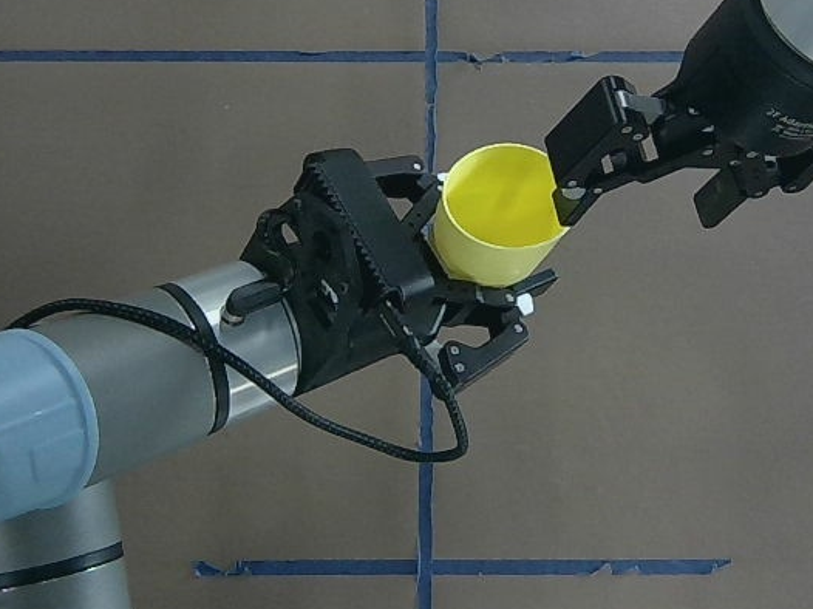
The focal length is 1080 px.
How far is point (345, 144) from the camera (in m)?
0.866
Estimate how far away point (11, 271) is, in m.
0.827
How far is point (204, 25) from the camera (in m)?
0.904
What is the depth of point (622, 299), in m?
0.827
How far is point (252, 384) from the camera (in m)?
0.503
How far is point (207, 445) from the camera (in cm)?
78.5
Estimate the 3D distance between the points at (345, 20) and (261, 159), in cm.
14.1
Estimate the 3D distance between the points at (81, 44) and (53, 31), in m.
0.027
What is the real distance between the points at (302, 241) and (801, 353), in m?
0.468
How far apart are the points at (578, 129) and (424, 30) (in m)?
0.409
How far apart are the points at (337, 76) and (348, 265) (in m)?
0.432
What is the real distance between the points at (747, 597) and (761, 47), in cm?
46.4
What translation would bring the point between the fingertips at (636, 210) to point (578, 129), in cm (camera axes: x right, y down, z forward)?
-4.1, -4.1, -8.3
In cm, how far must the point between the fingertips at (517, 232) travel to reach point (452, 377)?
12.1
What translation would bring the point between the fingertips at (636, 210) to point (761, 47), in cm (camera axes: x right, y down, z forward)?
2.8, -7.2, -14.8
